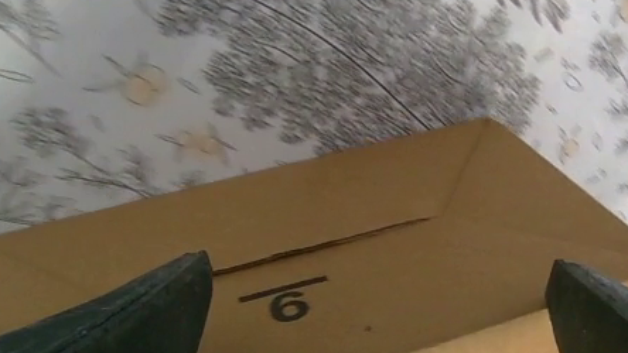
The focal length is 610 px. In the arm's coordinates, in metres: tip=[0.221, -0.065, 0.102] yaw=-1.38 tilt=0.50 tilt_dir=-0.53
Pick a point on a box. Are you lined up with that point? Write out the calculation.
Box: at (385, 244)
Where the gripper would land: (294, 127)
Gap right in the image: about 0.012 m
Gap up in the image: about -0.015 m
Image right, in the arm's axes = (cos(yaw), sin(yaw)) = (cos(-1.38), sin(-1.38)) = (0.190, -0.982)
Image up, in the arm's axes = (-sin(yaw), cos(yaw)) = (0.982, 0.190)
Move = gap right * image right + gap up * image up = 0.012 * (0.190, -0.982) + (-0.015) * (0.982, 0.190) = (-0.012, -0.015) m
New position = tip + move = (0.221, -0.065) + (-0.012, -0.015) = (0.209, -0.080) m
Length of the move = sqrt((-0.012)^2 + (-0.015)^2) = 0.019 m
Lined up (within 0.02 m)? 0.019 < 0.02, so yes
